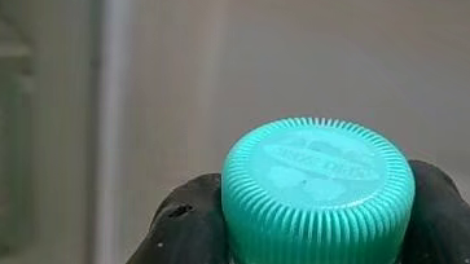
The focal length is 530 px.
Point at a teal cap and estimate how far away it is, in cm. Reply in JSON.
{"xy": [320, 198], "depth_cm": 7.7}
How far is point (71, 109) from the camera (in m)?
0.398
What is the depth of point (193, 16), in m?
0.280
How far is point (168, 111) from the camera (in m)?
0.318
